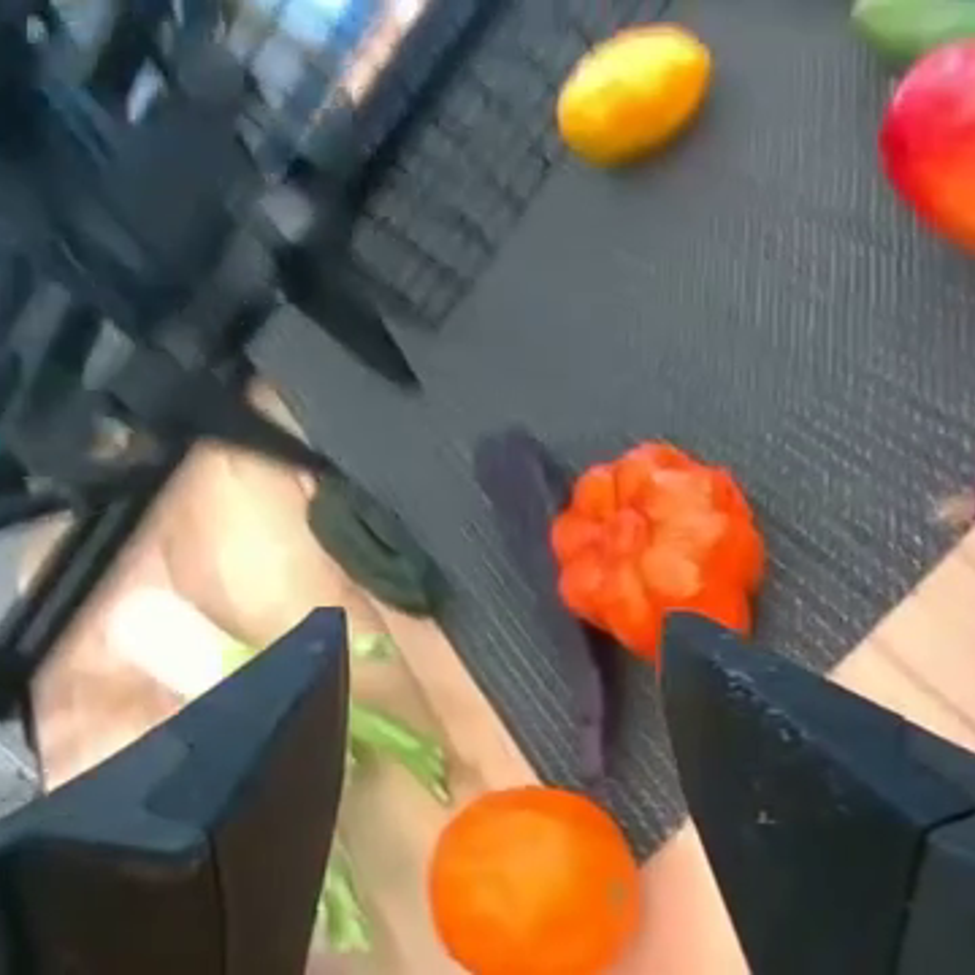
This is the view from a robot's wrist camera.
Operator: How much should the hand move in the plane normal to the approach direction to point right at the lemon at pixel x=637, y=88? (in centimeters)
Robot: Aligning the claw with the lemon at pixel x=637, y=88 in the gripper frame takes 9.0 centimeters to the right and 9.2 centimeters up.
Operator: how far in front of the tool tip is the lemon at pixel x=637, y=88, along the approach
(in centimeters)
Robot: Roughly 37.5 centimeters.
